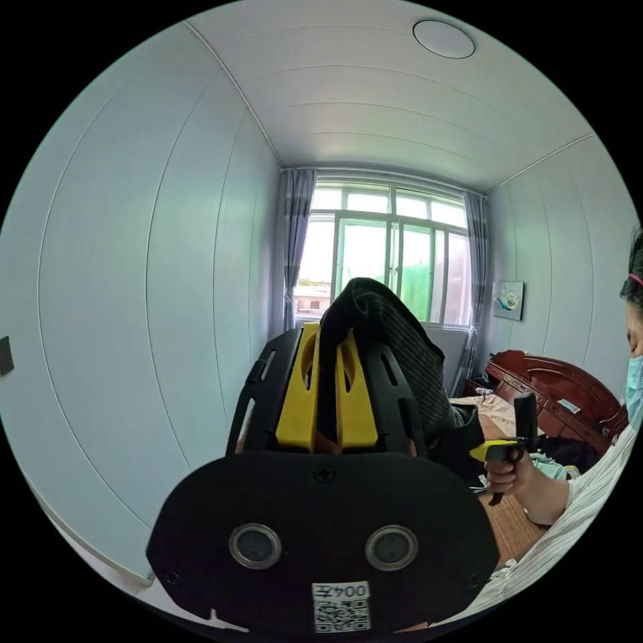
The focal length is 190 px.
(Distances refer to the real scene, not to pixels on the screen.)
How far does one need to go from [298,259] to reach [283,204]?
0.826m

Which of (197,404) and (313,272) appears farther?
(313,272)

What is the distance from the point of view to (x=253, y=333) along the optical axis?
82.94 inches

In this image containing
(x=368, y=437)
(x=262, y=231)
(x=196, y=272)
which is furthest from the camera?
(x=262, y=231)

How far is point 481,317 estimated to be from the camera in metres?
2.356

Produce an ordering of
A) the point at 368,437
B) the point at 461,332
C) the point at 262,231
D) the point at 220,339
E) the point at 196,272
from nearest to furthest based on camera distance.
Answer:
the point at 368,437 < the point at 196,272 < the point at 220,339 < the point at 262,231 < the point at 461,332

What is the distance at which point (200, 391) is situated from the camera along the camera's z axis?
1.216 metres

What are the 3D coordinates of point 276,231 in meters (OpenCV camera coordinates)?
(-0.620, -1.290, 2.333)

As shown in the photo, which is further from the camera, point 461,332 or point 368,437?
point 461,332

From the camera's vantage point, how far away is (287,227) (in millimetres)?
2292

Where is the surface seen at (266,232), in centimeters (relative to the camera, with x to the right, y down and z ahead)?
(-68.4, -114.6, 206.8)

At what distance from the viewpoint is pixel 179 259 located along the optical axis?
89.7 centimetres

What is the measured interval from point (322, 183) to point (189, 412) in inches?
121.40

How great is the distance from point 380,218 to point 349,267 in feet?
2.861

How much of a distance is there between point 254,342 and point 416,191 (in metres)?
3.127

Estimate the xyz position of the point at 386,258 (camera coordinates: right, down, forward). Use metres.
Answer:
(0.913, -0.975, 2.502)

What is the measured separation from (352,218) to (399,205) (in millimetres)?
761

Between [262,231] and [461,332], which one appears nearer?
[262,231]

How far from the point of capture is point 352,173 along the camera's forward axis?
2.131m

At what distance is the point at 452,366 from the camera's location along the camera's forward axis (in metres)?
2.565

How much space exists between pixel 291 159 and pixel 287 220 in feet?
3.009

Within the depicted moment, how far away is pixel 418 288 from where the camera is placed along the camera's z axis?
2.555 m

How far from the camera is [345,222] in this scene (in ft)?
8.025
